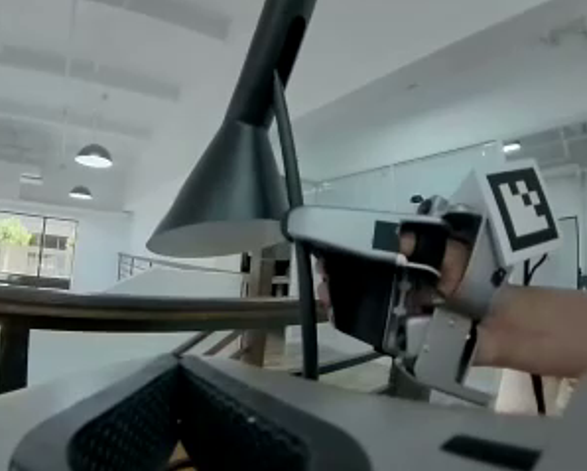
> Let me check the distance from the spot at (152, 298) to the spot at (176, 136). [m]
The vector from the spot at (152, 298) to the spot at (176, 136) has a length of 4.18 m.
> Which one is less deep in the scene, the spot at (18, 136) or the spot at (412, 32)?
Between the spot at (18, 136) and the spot at (412, 32), the lens is nearest to the spot at (412, 32).
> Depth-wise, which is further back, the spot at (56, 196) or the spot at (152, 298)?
Between the spot at (56, 196) and the spot at (152, 298), the more distant from the lens is the spot at (56, 196).
